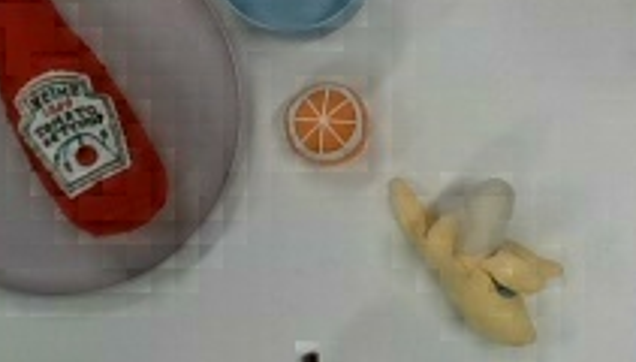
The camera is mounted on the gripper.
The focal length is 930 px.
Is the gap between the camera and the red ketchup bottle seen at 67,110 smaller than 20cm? Nope
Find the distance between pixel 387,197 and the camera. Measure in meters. Around 0.61m.
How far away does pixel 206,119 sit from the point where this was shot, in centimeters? Its depth is about 61cm.
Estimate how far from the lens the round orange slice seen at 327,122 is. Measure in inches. It's about 24in away.
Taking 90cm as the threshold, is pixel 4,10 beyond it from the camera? Nope
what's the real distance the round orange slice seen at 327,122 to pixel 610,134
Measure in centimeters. I'd say 19cm.
